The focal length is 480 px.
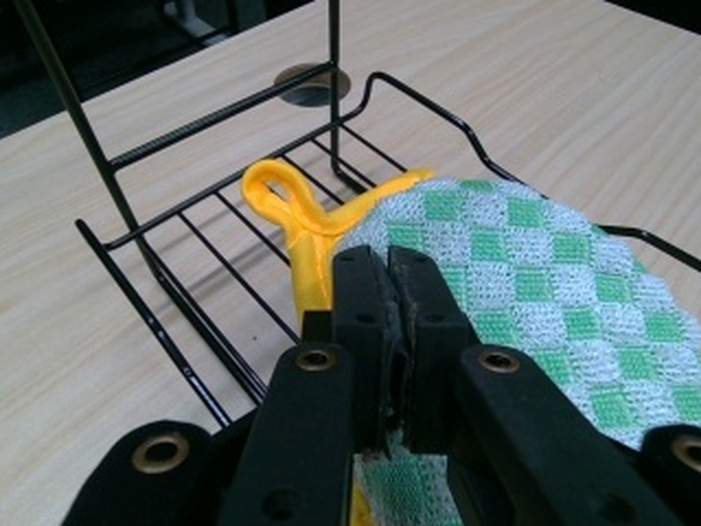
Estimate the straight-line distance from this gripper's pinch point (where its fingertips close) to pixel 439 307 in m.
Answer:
0.029

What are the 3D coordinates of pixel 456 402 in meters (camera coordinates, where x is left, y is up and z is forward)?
(-0.017, -0.022, 0.077)

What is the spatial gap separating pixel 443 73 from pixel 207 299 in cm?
21.7

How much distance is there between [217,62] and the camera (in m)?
0.320

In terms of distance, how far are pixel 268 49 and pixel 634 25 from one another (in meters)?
0.275

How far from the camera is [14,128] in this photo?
1.281 m

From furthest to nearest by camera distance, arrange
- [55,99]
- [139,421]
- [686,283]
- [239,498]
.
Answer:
[55,99]
[686,283]
[139,421]
[239,498]

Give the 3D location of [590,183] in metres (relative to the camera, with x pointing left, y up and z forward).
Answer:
(-0.127, 0.042, 0.254)

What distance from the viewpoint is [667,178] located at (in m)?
0.258

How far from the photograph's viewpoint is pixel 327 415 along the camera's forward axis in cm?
6.1

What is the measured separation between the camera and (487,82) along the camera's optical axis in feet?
1.017

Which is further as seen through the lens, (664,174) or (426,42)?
(426,42)

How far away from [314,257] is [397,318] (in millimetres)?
45

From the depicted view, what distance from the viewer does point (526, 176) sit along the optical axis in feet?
0.841

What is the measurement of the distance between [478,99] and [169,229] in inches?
7.88

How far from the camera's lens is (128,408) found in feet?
0.574

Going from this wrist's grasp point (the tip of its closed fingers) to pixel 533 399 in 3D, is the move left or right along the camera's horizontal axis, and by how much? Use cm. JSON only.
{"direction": "right", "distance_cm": 1.8}

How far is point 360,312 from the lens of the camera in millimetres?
84

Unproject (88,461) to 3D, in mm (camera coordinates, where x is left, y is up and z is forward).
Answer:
(92, -70, 163)

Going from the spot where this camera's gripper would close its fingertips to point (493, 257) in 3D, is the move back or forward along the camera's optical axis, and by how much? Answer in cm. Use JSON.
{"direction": "forward", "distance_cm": 2.4}

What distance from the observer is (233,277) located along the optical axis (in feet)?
0.695

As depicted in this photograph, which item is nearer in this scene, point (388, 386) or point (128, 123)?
point (388, 386)

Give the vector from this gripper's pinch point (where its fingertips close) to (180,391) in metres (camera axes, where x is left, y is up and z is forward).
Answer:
(0.072, -0.041, 0.066)

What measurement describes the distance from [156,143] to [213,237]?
65 mm

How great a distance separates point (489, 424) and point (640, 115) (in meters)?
0.300

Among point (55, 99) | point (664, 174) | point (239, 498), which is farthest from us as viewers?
point (55, 99)
